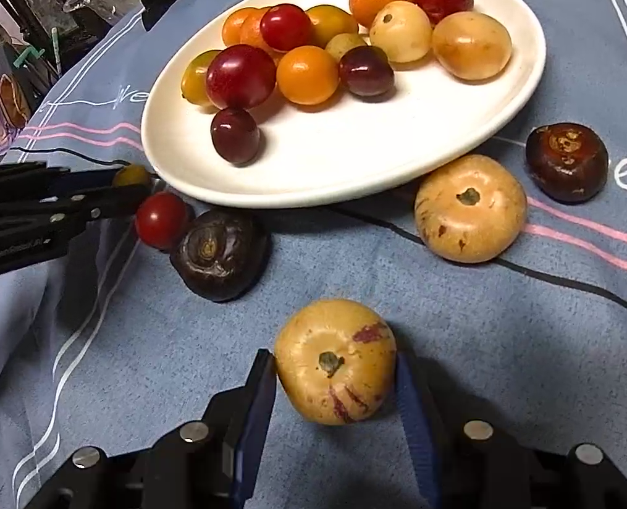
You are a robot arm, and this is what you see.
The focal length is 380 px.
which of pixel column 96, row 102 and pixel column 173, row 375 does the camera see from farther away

Pixel column 96, row 102 is the farther one.

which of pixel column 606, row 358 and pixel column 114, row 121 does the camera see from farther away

Pixel column 114, row 121 is the farther one.

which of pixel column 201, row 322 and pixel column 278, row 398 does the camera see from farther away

Pixel column 201, row 322 is the farther one.

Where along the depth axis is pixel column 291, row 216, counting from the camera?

Approximately 18.9 centimetres.

